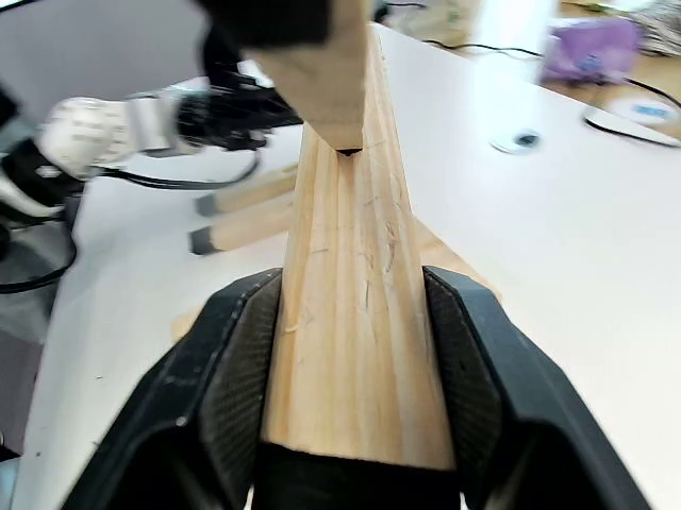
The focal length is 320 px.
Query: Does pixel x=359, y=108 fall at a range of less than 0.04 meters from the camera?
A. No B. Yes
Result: A
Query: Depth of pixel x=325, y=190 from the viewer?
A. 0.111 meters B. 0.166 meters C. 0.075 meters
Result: A
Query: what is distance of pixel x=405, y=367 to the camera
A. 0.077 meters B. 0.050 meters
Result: A
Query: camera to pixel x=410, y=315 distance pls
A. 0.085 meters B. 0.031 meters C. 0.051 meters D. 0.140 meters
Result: A
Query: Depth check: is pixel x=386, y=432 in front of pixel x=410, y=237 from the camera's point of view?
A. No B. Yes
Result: B
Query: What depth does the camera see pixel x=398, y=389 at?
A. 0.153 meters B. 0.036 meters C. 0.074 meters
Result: C
